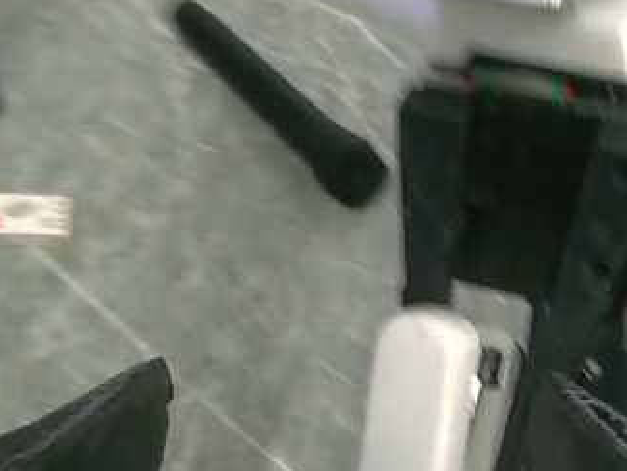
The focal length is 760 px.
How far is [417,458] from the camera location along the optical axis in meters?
0.213

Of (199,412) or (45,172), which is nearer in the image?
(199,412)

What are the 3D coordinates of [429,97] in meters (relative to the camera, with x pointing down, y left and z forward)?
(-0.040, -0.034, 0.220)

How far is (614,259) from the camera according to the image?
217 millimetres

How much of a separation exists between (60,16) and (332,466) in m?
0.413

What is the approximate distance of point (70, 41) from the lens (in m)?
0.616

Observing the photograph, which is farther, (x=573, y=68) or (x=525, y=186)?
(x=525, y=186)

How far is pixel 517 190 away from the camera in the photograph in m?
0.243

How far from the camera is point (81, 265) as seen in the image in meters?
0.501

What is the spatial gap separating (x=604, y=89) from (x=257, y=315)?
339 mm

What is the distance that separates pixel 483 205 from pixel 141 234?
32.4 centimetres

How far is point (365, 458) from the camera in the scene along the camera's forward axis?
0.737ft

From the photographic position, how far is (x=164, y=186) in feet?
1.833

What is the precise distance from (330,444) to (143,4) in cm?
40.8

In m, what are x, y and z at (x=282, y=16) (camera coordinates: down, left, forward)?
(-0.199, 0.027, 0.712)

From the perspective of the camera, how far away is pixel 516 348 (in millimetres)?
254

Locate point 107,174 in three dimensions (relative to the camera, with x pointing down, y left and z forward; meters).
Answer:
(-0.042, 0.144, 0.550)

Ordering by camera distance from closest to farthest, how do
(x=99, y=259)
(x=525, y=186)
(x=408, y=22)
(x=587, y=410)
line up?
(x=587, y=410), (x=525, y=186), (x=99, y=259), (x=408, y=22)

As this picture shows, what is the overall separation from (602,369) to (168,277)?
1.089 feet

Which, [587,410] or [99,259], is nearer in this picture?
[587,410]

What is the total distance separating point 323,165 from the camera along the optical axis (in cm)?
58.1

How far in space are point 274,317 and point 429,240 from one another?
11.58 inches

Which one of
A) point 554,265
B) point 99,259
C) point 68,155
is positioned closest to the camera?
point 554,265
